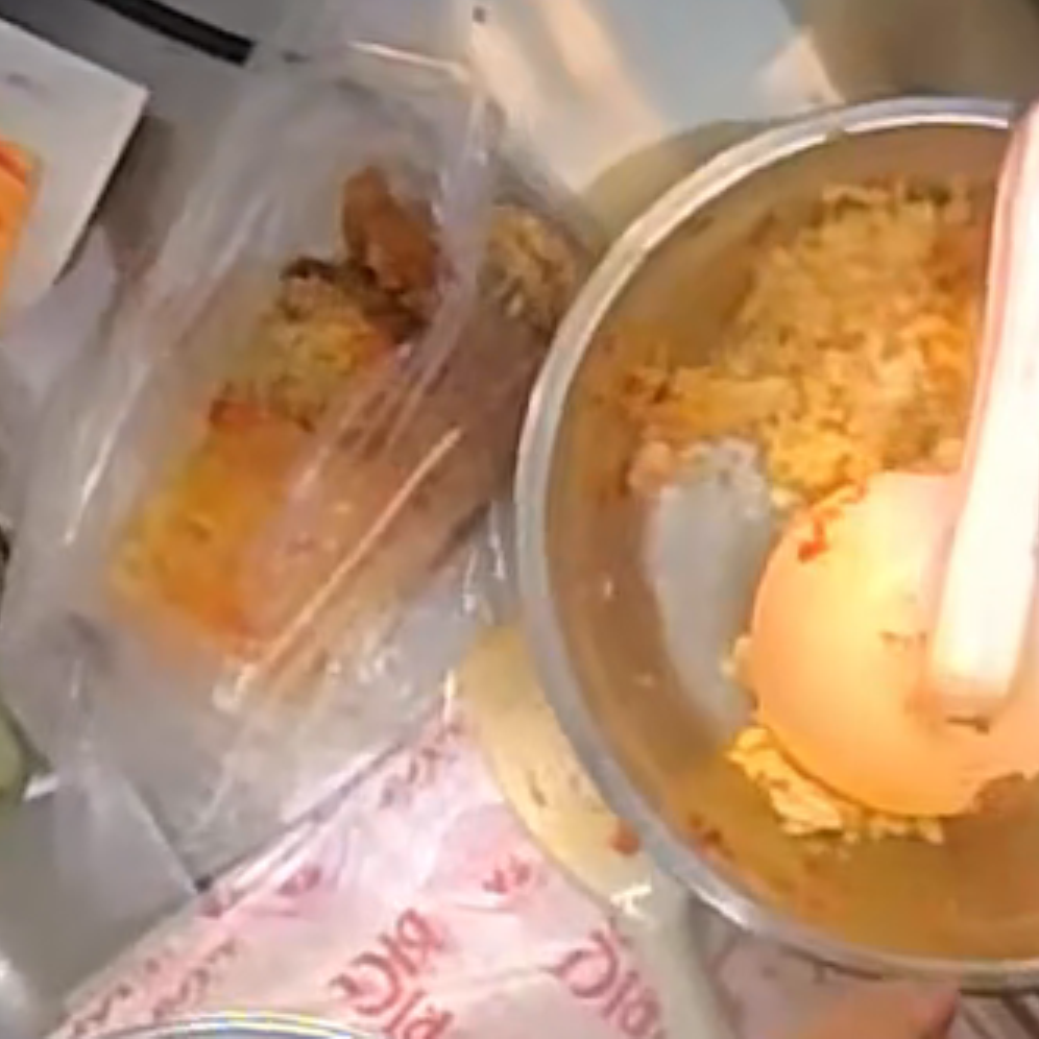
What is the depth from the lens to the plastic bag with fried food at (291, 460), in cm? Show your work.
Edges: (506, 140), (87, 841)
True size parallel to the image plane ~ 23.2 cm
Size in pixels = sqrt((506 - 87)**2 + (841 - 140)**2) = 817 px
Focal length ~ 1910 px
Depth = focal length * true size / size in pixels = 1910 * 23.2 / 817 = 54.2 cm
